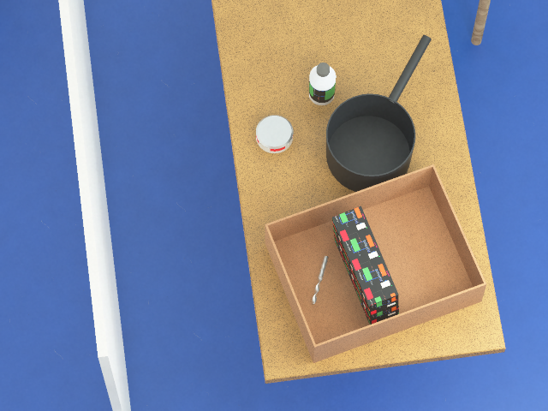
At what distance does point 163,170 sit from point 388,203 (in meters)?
0.90

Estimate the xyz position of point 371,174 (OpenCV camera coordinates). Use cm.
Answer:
(22.1, -7.1, 461.7)

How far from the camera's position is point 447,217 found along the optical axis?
14.874 feet

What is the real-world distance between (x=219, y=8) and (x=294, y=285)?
0.71 m

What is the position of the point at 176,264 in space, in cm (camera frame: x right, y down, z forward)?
(-24.9, 15.0, 521.2)

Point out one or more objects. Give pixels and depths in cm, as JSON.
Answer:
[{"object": "box", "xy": [366, 265], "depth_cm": 436.9}]

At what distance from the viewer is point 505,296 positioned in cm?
518.2

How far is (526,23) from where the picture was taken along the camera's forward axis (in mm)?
5458

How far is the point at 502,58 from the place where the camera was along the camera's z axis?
17.785 ft

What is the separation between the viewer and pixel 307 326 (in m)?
4.37

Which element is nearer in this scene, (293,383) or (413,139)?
(413,139)

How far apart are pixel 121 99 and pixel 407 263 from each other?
3.821ft

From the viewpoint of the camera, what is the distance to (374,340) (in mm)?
4476

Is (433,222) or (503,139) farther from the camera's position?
(503,139)

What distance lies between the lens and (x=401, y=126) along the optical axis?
4.63 metres

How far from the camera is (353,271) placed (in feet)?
14.44

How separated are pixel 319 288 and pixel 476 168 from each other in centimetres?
94.0

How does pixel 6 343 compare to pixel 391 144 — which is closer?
pixel 391 144
